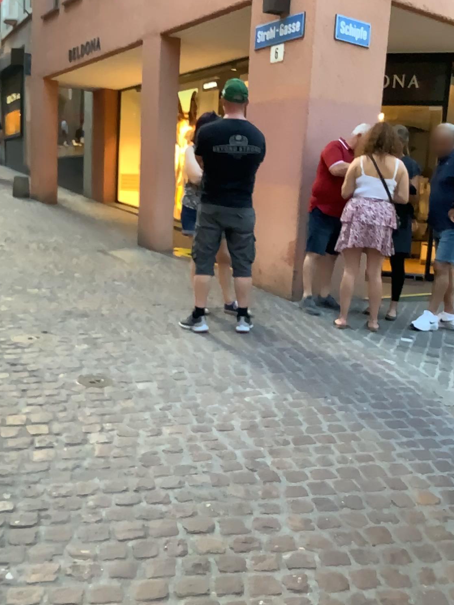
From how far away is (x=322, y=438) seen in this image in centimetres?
300

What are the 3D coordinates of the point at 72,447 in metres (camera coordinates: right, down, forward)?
(-0.65, 0.61, 2.77)

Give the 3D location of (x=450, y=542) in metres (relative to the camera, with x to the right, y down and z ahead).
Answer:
(0.75, 0.81, 2.19)

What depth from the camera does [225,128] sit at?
14.9 ft

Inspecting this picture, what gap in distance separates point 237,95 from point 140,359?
1.97 m

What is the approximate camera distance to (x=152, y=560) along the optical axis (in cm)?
203

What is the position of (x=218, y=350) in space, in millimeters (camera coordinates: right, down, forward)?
(-52, 316, 4303)

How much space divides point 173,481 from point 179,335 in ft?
6.96

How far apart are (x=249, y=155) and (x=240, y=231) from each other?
548mm

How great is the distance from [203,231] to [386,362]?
1563 mm

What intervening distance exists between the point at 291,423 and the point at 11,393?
142 cm

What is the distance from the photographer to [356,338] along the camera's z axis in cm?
476

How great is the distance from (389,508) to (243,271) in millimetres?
2609

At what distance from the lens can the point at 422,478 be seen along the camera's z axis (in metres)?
2.64

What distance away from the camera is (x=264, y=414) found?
327 centimetres

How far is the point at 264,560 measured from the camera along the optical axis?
6.76 ft

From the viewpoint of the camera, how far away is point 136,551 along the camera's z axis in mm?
2073

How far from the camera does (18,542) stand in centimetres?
209
